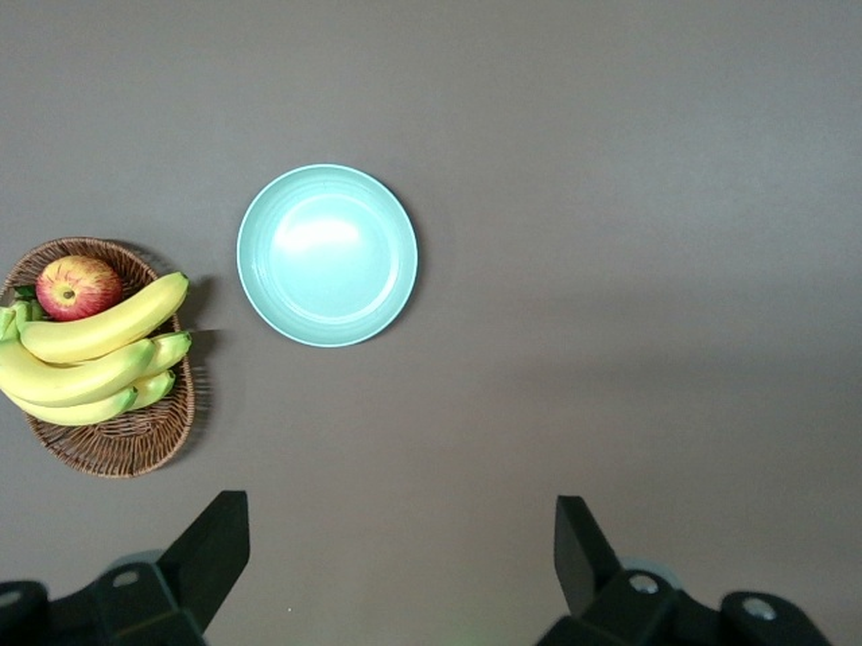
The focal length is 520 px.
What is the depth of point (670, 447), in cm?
62.3
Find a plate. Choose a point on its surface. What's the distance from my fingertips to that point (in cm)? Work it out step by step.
Where the fingertips would meet: pixel (402, 526), depth: about 16.4 cm
Plate: pixel (327, 255), depth: about 58.6 cm
Forward = object depth - fingertip depth = 58.6 - 16.4 = 42.2 cm
Right of the fingertips: about -11.0 cm
Down from the fingertips: about -14.5 cm
Straight-line distance = sqrt(forward^2 + right^2 + down^2) = sqrt(42.2^2 + (-11.0)^2 + (-14.5)^2) = 46.0 cm
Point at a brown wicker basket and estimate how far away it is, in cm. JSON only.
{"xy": [129, 444], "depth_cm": 61.9}
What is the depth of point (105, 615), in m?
0.095
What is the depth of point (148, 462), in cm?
60.4
